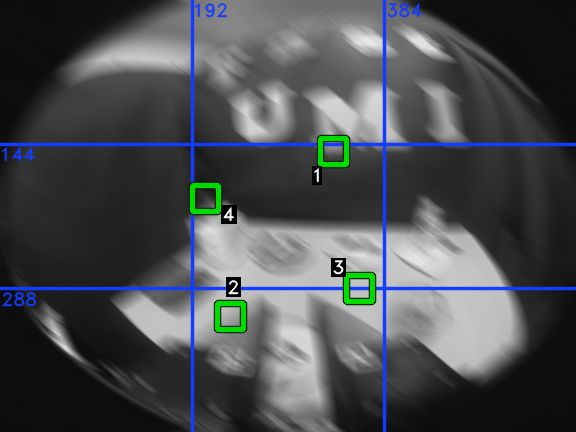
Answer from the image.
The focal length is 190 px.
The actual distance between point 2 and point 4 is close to 869 mm.
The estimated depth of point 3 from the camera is 437 mm.
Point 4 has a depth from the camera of 1085 mm.
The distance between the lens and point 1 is 716 mm.
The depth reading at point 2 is 396 mm.
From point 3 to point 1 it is 576 mm.
